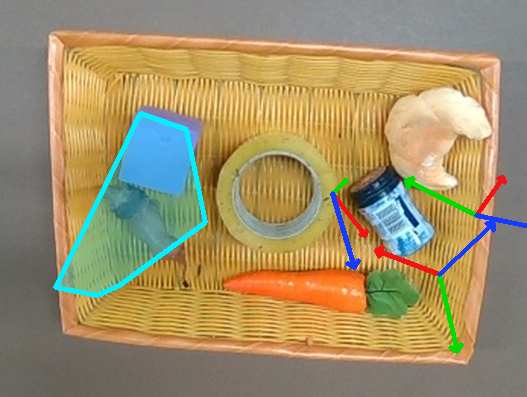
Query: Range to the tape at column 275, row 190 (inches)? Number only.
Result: 23
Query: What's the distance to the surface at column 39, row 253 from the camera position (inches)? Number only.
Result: 24
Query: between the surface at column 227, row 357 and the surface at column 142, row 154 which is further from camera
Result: surface at column 227, row 357
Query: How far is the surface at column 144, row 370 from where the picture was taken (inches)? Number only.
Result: 25
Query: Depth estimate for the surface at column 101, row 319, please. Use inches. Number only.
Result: 22
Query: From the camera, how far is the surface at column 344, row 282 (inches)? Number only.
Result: 23
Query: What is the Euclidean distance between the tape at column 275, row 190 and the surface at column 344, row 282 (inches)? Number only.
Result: 4
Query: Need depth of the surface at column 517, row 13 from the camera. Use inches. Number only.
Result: 22
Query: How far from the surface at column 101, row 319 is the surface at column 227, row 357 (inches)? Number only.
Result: 6
